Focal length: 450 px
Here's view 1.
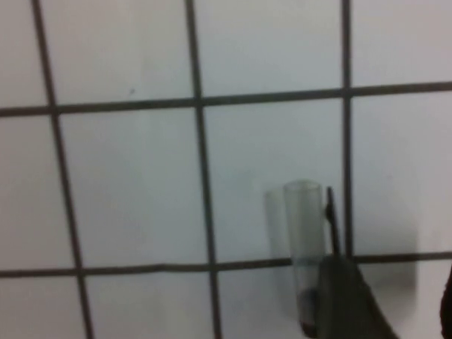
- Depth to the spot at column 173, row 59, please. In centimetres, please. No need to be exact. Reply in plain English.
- In this image, the depth of the spot at column 173, row 59 is roughly 18cm.
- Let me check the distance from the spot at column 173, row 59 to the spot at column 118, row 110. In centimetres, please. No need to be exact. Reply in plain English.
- As the crow flies, the spot at column 173, row 59 to the spot at column 118, row 110 is 3cm.
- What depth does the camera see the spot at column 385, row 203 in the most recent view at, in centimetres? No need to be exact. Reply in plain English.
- Looking through the camera, the spot at column 385, row 203 in the most recent view is about 19cm away.
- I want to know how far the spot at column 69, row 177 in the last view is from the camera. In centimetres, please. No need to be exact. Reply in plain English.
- The distance between the lens and the spot at column 69, row 177 in the last view is 19cm.
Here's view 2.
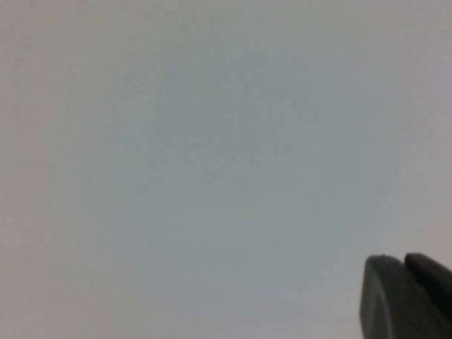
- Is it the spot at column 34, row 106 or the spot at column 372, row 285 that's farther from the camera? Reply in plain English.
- Comparing how far the spot at column 34, row 106 and the spot at column 372, row 285 are from the camera, the farther is the spot at column 34, row 106.
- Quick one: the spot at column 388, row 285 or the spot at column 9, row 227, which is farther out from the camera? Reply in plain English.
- Between the spot at column 9, row 227 and the spot at column 388, row 285, the more distant from the lens is the spot at column 9, row 227.
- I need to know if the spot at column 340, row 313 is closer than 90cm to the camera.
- Yes
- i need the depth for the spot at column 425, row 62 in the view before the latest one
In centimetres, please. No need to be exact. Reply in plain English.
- In camera coordinates, the spot at column 425, row 62 in the view before the latest one has a depth of 17cm.
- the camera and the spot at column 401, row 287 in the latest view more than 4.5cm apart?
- Yes
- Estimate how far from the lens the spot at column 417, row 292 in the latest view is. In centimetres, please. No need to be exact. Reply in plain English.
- The z-distance from the camera to the spot at column 417, row 292 in the latest view is 9cm.
